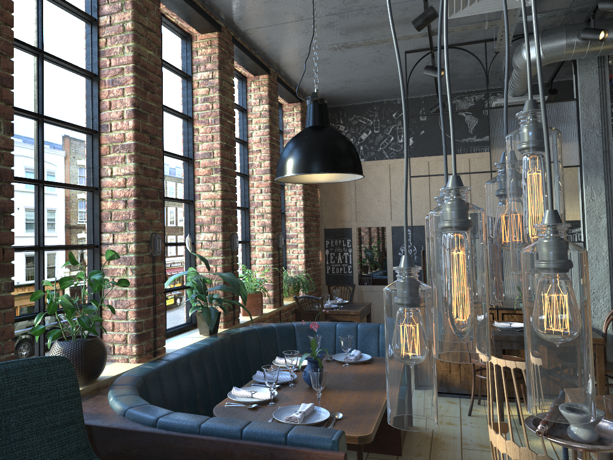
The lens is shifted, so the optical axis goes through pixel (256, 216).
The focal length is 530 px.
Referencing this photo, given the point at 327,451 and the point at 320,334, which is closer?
the point at 327,451

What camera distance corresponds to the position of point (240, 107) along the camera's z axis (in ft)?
17.5

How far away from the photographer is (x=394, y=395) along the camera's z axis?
82 cm

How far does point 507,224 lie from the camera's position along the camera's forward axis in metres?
0.89

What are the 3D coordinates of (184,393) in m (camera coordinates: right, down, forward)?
(-0.42, 1.03, 3.07)

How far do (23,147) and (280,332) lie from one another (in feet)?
8.04

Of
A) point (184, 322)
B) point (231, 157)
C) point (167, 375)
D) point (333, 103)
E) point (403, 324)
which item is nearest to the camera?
point (403, 324)

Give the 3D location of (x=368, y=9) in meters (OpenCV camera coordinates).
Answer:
(0.89, -1.65, 4.21)

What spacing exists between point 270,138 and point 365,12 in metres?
1.59

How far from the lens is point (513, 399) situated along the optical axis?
4.73 meters

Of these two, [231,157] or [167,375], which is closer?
[167,375]

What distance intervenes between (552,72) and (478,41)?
1.66m

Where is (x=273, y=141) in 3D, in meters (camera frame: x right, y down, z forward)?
(0.17, -0.77, 5.46)

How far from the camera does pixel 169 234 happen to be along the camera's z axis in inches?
157

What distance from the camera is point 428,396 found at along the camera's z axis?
0.81 meters

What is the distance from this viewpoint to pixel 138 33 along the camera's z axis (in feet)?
10.4

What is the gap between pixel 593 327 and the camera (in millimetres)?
4501

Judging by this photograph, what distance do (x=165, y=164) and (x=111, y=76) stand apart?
0.94 meters

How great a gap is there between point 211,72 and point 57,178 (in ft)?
6.05

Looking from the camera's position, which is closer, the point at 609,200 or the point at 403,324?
the point at 403,324

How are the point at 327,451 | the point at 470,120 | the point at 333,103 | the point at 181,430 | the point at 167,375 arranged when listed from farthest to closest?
the point at 333,103
the point at 470,120
the point at 167,375
the point at 181,430
the point at 327,451

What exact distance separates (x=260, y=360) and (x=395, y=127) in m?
4.07

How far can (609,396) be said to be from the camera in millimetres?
2134
